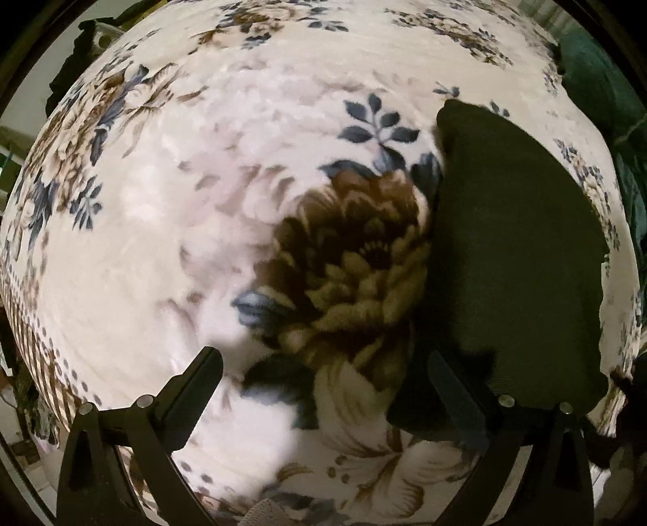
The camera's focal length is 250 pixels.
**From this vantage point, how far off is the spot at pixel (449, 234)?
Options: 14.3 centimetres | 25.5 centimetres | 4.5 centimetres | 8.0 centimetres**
14.3 centimetres

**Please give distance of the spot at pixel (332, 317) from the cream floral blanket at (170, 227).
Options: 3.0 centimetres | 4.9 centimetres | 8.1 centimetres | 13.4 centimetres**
13.4 centimetres

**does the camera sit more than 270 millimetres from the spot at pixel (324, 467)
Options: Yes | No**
No

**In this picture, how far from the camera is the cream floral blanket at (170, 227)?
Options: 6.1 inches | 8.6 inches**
6.1 inches

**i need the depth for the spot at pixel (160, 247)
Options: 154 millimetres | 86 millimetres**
154 millimetres

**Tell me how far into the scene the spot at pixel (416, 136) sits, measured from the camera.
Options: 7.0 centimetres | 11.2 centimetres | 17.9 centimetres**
17.9 centimetres

